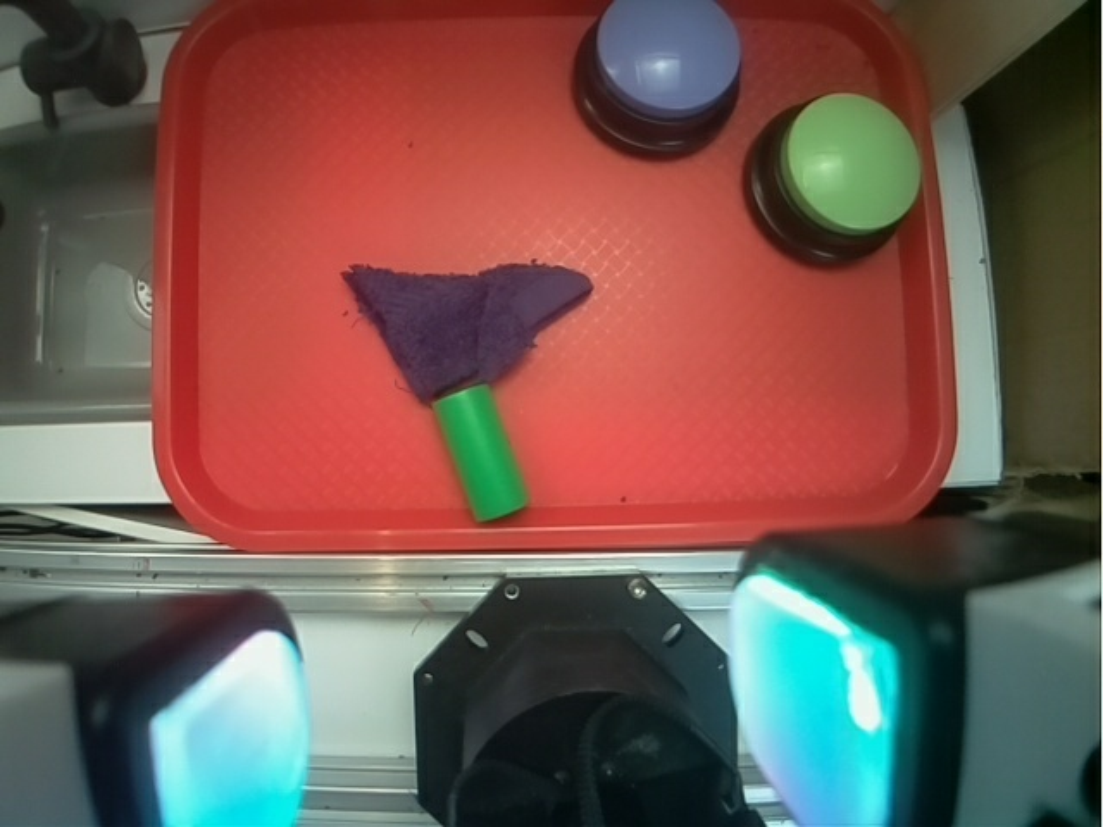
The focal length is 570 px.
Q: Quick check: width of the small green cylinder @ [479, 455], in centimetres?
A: 2.7
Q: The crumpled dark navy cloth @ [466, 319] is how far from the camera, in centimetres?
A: 27.1
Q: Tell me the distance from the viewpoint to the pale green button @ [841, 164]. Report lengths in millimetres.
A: 265
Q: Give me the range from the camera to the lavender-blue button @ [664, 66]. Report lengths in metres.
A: 0.260
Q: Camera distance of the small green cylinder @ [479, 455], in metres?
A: 0.264
